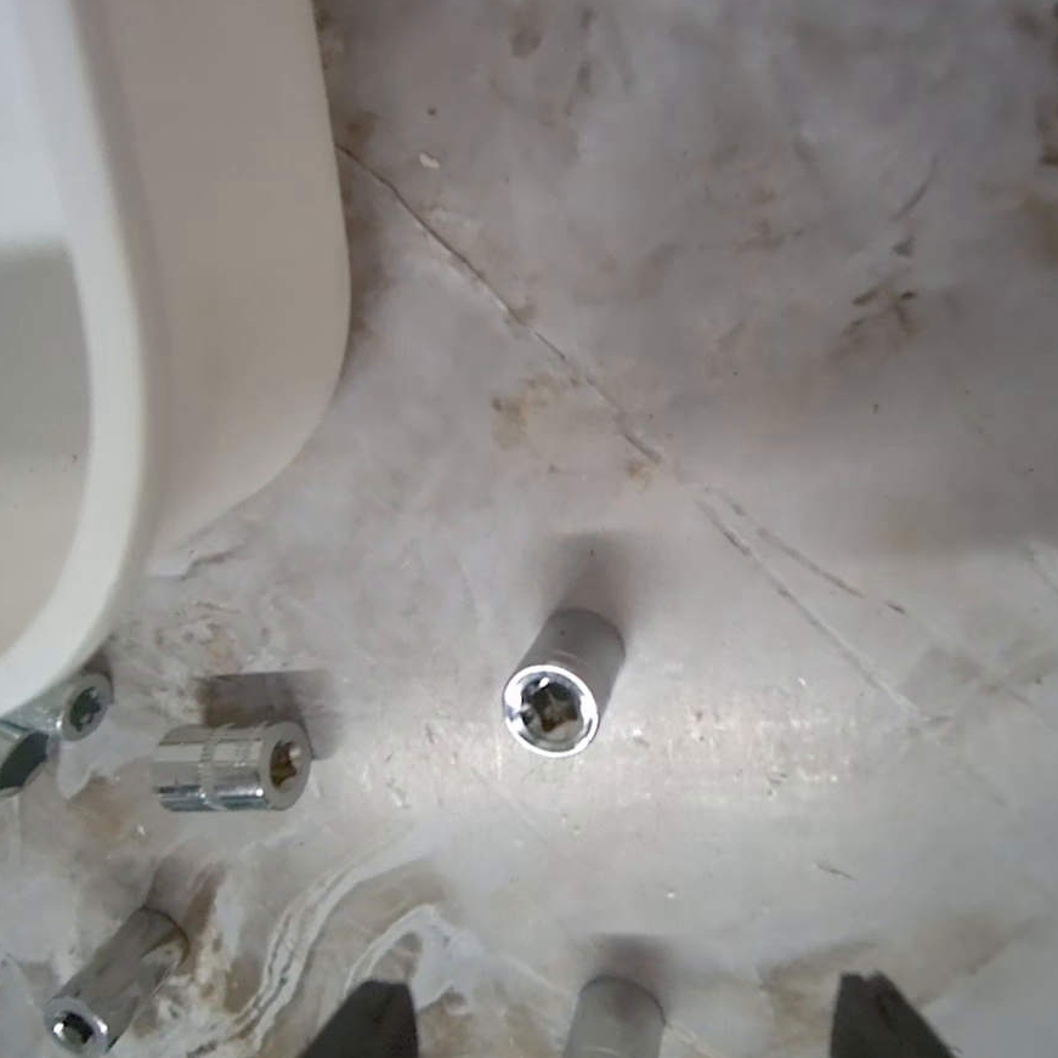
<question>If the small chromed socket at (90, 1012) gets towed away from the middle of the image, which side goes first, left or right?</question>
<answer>left</answer>
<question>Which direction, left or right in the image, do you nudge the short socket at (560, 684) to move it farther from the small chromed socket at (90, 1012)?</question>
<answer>right</answer>
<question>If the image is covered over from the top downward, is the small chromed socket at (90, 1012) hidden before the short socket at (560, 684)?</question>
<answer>no</answer>
